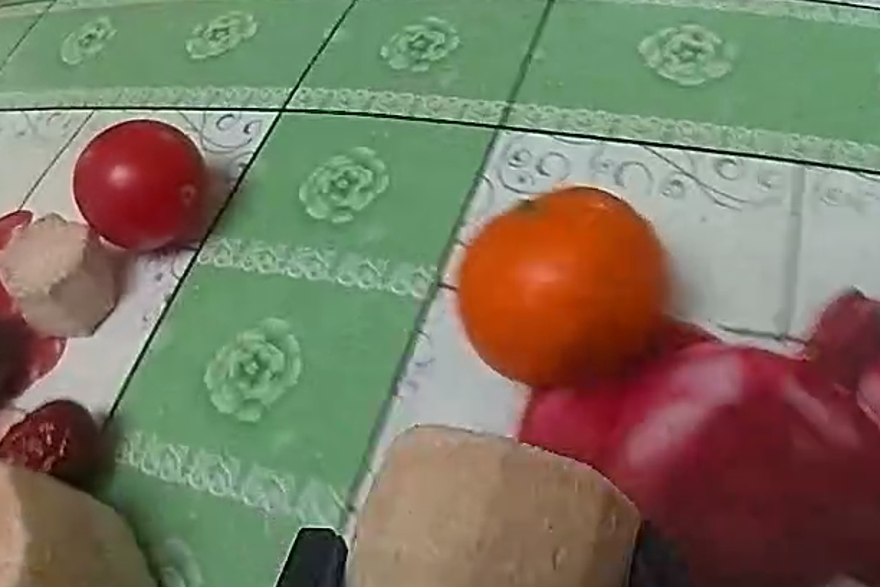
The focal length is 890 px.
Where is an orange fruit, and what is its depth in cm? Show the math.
Location: (564, 287)
Edge pixels: (459, 320), (668, 258)
Size in pixels = √((668 - 459)² + (320 - 258)²) = 218 px
Physical size ≈ 3.6 cm
Distance from the camera = focal length · physical size / size in pixels = 890 · 3.6 / 218 = 14.7 cm
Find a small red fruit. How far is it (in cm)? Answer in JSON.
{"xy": [53, 438], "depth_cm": 15.3}
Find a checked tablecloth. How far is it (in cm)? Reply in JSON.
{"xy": [772, 56], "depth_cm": 19.8}
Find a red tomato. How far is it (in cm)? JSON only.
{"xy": [140, 186], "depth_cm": 17.8}
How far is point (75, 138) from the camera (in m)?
0.233
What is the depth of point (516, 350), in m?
0.142
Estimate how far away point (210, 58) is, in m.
0.242
